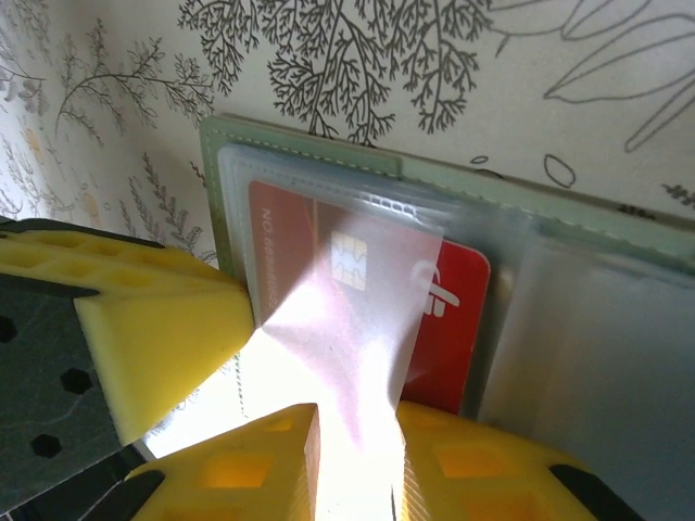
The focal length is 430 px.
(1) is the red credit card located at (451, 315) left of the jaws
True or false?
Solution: False.
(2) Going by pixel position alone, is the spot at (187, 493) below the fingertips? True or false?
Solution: True.
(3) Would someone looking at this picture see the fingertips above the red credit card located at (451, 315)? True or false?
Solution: False.
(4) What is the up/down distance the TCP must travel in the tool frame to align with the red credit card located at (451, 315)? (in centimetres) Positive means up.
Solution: 3.1
